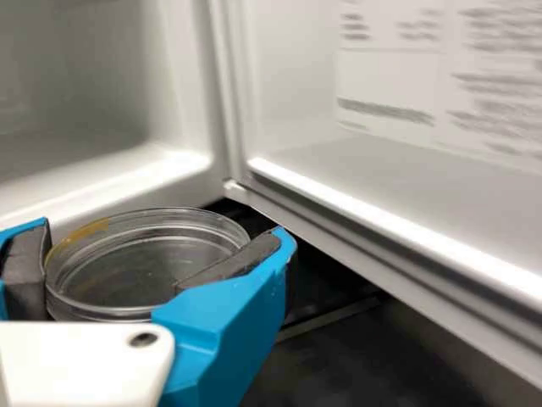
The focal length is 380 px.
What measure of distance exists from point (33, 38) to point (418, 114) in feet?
1.49

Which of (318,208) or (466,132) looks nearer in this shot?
(466,132)

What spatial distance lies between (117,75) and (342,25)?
27.9 centimetres

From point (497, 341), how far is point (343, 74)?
137mm

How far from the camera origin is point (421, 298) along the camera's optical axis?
190mm

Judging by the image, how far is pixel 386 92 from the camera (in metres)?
0.17

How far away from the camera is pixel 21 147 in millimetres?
392

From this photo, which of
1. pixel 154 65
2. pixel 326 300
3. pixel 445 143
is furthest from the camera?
pixel 154 65

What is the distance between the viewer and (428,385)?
0.20 m

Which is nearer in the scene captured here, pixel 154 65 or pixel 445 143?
pixel 445 143

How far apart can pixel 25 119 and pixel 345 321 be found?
1.408ft

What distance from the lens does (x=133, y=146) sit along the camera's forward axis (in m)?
0.38

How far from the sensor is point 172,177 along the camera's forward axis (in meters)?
0.30

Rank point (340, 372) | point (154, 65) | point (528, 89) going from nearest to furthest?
point (528, 89) → point (340, 372) → point (154, 65)

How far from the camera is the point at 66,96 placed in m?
0.47

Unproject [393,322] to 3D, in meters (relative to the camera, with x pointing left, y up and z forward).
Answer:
(-0.077, -0.076, 0.237)

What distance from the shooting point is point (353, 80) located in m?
0.18

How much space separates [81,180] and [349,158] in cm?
21.5

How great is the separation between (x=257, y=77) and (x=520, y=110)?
0.529 feet

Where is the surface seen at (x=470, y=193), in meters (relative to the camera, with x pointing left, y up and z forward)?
(-0.079, 0.003, 0.151)

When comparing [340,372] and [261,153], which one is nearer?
[340,372]

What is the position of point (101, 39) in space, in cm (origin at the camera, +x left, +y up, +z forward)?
(16.5, 15.9, 37.9)

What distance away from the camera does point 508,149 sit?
0.438 feet
